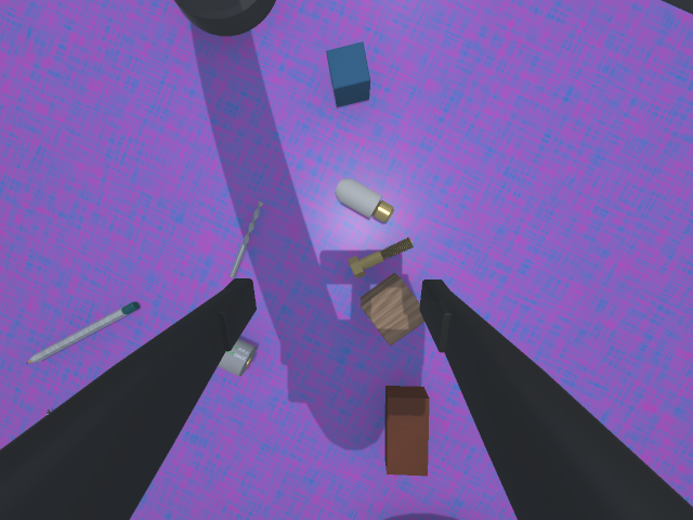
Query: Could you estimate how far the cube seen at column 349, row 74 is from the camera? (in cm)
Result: around 19.1 cm
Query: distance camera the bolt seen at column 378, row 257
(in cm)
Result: around 21.4 cm
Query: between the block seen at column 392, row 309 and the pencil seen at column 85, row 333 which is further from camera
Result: the pencil
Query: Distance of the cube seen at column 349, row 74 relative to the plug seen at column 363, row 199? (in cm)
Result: around 8.9 cm
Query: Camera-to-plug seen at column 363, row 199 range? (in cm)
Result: around 20.3 cm
